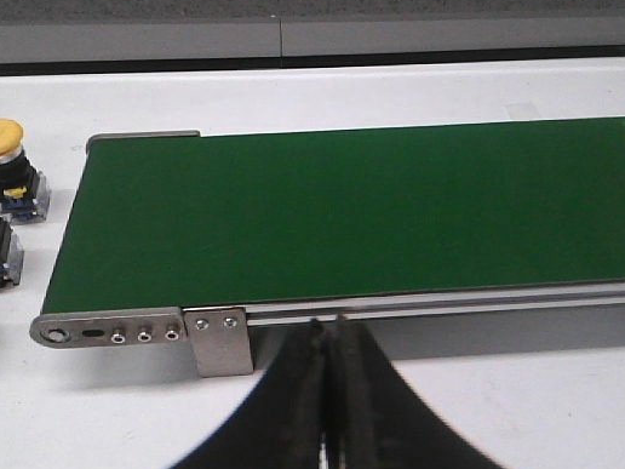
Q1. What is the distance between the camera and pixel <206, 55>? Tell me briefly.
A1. Depth: 601mm.

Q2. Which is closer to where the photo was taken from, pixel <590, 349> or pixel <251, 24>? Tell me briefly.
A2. The nearer one is pixel <590, 349>.

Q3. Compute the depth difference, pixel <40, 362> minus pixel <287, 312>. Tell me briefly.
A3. 51mm more distance.

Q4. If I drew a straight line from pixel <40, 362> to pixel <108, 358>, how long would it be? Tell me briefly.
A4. ~42mm

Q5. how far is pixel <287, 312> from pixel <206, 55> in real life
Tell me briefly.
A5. 362mm or so.

